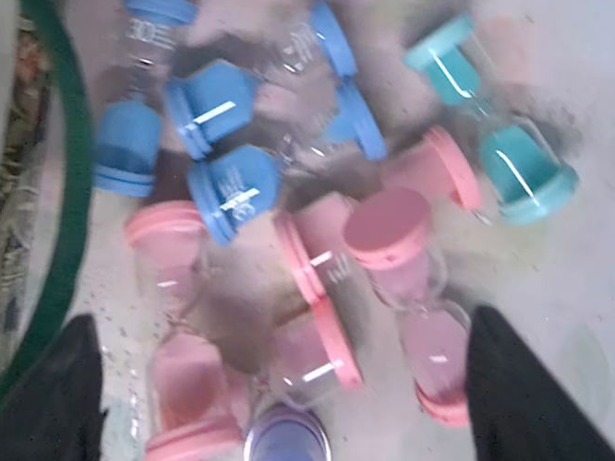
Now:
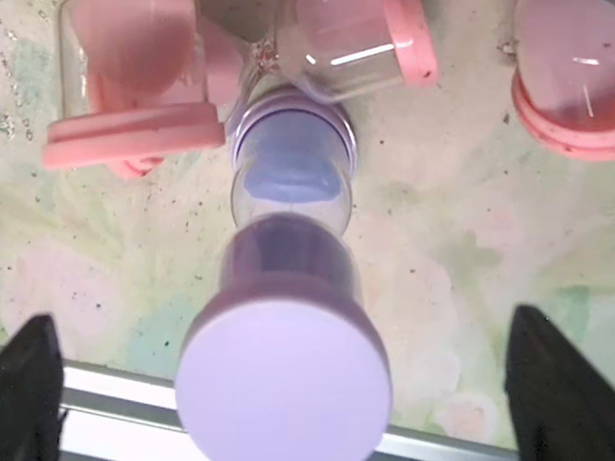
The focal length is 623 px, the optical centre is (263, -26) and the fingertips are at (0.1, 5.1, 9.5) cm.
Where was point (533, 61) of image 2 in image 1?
[415, 364]
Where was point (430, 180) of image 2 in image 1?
out of view
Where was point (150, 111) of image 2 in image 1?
[198, 424]
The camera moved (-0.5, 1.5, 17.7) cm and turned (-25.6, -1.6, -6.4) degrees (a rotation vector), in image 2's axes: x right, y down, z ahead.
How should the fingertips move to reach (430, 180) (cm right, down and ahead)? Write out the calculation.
In image 1: out of view, so can't triangulate
Estimated depth ≈ 22.0 cm
Right of the camera ≈ 5.9 cm
Down from the camera ≈ 6.8 cm
From the fingertips = (right, down, depth) − fingertips = (5.9, 6.8, 22.0) − (0.1, 5.1, 9.5) = (5.8, 1.7, 12.5) cm
Between the fingers? no
